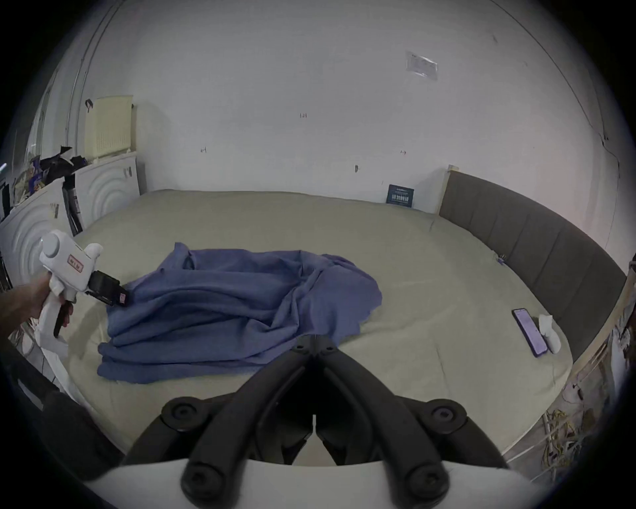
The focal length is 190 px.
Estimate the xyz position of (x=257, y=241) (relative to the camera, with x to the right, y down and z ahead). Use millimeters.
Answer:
(-169, -37, 507)

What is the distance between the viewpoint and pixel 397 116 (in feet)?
2.746

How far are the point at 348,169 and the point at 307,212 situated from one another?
1.535 ft

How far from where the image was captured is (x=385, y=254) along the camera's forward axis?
1.663ft

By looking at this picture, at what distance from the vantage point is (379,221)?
75.5cm

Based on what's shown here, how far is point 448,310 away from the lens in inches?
13.02

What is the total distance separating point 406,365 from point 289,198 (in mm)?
900

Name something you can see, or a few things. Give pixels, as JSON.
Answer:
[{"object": "crumpled shirt", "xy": [235, 304]}]

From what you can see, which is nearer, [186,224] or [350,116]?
[186,224]

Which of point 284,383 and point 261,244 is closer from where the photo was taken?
point 284,383

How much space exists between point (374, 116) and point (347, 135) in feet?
0.664

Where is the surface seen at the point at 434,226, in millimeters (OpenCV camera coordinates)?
(547, -132, 774)

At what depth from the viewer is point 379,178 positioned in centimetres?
104.1

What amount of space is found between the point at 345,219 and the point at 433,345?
567mm

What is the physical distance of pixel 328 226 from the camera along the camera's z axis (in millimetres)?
647

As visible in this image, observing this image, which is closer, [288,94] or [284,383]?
[284,383]

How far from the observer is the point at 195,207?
73.4 centimetres

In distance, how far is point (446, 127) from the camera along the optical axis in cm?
82.5
